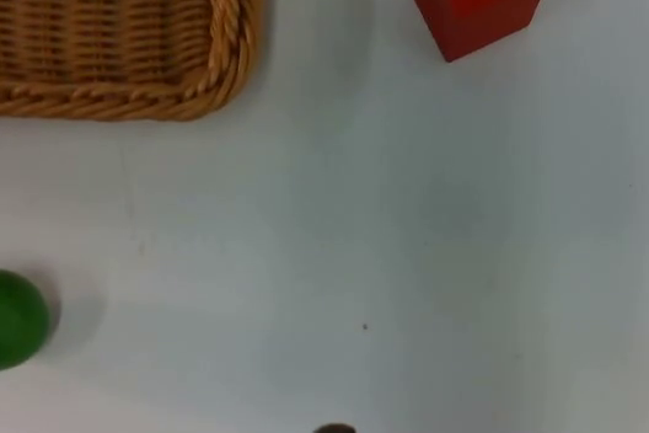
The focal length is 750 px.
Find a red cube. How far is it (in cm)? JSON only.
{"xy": [477, 1], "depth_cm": 33.3}
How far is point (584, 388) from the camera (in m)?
0.35
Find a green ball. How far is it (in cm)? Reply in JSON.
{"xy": [19, 317], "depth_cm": 31.5}
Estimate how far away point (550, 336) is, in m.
0.35
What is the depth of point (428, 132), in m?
0.37
